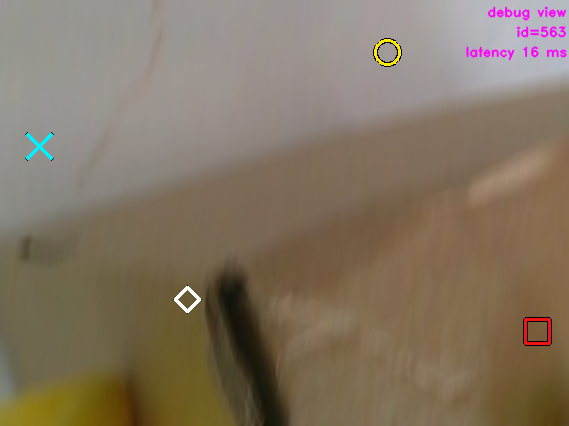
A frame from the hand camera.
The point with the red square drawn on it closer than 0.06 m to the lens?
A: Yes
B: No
B: No

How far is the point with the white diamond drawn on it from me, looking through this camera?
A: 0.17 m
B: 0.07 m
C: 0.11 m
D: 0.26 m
B: 0.07 m

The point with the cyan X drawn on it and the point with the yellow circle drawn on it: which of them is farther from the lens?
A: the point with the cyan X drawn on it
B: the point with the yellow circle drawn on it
B: the point with the yellow circle drawn on it

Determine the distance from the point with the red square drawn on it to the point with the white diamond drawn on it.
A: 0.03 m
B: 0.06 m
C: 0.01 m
B: 0.06 m

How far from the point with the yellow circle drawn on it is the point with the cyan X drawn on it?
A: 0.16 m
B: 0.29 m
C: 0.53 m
A: 0.16 m

